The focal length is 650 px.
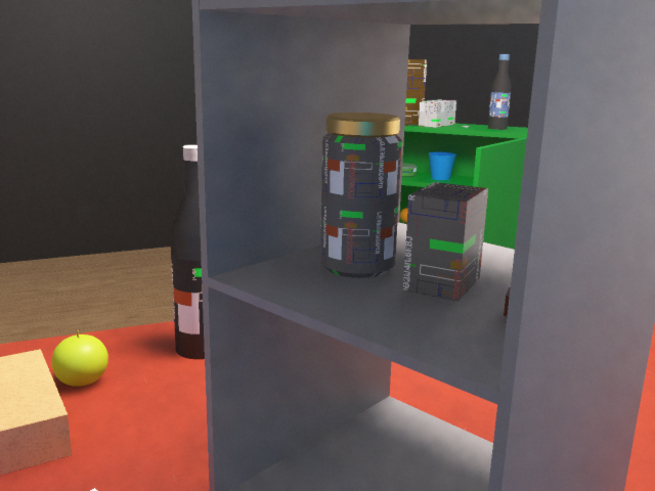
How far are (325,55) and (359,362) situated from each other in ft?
1.163

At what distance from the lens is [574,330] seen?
1.439 ft

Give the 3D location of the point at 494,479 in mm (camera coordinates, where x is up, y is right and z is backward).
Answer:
(-145, 104, -404)

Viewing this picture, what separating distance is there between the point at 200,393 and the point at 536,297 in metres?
0.574

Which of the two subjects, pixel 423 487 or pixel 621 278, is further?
pixel 423 487

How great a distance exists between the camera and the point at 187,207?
35.07 inches

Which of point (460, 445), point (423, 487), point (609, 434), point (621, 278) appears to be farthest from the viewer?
point (460, 445)

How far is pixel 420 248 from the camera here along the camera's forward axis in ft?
1.750

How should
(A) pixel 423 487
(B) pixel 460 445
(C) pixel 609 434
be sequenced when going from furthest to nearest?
(B) pixel 460 445, (A) pixel 423 487, (C) pixel 609 434

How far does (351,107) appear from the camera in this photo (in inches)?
26.11

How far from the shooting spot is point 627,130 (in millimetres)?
432

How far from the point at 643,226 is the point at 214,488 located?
1.486ft

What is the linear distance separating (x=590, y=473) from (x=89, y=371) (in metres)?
0.600

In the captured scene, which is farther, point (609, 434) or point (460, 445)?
point (460, 445)

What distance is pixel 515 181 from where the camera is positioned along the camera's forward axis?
1.883 m

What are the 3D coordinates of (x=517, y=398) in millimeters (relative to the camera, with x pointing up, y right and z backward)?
(-91, 113, -390)

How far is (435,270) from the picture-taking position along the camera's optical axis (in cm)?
53.2

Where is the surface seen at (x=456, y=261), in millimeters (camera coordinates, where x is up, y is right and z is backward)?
(-13, 104, -521)

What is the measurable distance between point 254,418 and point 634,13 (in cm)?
48.3

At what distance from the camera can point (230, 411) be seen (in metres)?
0.627

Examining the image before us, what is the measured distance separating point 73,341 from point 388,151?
522mm

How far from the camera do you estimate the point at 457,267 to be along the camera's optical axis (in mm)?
522

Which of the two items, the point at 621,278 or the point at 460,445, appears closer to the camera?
the point at 621,278
